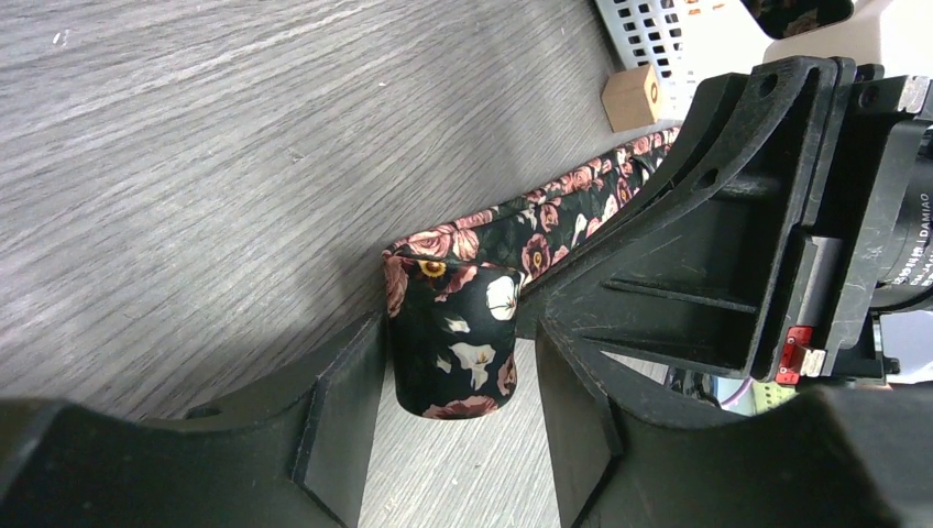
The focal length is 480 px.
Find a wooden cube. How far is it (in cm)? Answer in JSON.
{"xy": [633, 101], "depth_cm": 31.4}
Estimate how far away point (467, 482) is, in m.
0.19
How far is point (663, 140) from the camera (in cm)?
41.9
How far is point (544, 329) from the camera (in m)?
0.13
